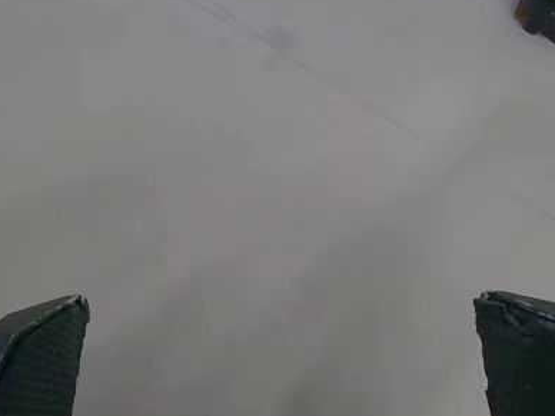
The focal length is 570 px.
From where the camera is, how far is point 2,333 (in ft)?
0.23

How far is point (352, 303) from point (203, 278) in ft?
0.19

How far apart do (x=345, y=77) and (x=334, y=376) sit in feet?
0.69

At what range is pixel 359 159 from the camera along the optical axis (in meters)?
0.29

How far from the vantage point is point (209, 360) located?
172mm

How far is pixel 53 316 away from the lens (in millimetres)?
84

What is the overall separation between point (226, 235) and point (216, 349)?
0.177 feet

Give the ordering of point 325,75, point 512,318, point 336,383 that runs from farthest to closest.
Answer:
point 325,75 > point 336,383 > point 512,318

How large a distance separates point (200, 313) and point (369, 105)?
19.1cm

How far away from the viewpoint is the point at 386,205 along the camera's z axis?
0.880 feet

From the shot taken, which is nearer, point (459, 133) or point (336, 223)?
point (336, 223)

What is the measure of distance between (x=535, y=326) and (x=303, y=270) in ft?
0.45

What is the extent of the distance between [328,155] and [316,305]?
0.327ft

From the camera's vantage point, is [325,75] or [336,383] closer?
[336,383]

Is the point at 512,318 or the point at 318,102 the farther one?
the point at 318,102

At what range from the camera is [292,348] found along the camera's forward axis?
18.7cm

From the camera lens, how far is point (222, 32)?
33.8 centimetres

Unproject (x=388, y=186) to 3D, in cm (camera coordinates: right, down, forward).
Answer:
(5.3, -1.0, 28.0)

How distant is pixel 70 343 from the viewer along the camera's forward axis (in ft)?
0.30

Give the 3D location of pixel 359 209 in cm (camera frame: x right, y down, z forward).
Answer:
(3.7, 0.1, 25.8)

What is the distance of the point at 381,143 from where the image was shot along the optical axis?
307mm

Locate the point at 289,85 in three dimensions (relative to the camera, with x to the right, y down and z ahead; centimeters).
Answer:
(0.6, -6.8, 31.9)

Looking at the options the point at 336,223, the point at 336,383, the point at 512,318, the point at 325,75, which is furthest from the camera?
the point at 325,75
